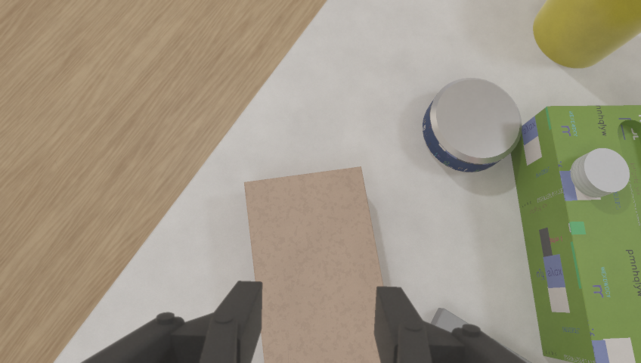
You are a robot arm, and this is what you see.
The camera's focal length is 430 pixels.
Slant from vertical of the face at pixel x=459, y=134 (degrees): 90 degrees
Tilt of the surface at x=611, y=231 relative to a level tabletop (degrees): 0 degrees
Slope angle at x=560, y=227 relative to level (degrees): 90 degrees
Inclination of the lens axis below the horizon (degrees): 74 degrees
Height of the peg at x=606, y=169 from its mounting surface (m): 0.017 m
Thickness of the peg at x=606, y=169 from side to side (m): 0.035 m
